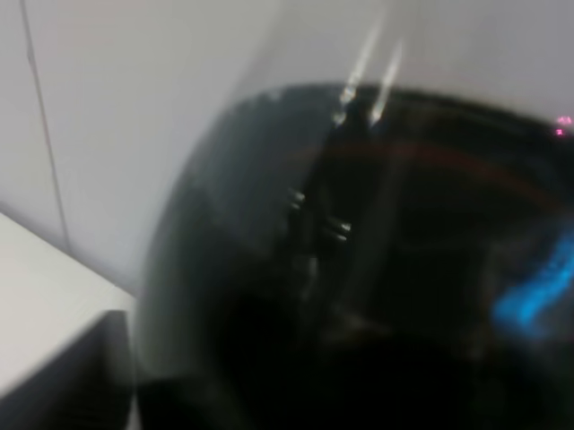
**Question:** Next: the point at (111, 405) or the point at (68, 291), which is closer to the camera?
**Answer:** point at (111, 405)

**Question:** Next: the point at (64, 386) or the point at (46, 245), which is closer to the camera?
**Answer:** point at (64, 386)

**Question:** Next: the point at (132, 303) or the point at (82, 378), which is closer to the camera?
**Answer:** point at (82, 378)

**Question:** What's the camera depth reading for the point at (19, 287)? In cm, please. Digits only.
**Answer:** 28.6

